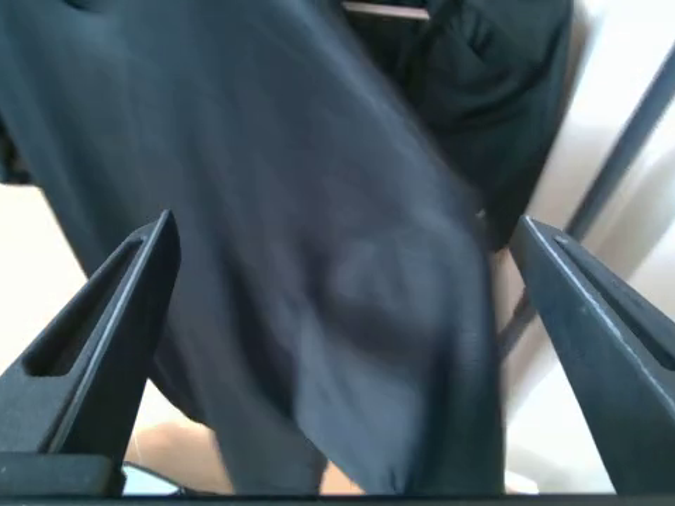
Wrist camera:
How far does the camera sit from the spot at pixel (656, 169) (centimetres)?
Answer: 60.0 cm
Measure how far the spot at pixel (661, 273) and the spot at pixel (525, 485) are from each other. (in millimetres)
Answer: 722 mm
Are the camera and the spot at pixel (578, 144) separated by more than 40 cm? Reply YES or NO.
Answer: YES
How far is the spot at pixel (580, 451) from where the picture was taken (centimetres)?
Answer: 91.8 cm
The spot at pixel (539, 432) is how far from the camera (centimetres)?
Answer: 93.0 cm
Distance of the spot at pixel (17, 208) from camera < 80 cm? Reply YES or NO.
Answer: NO
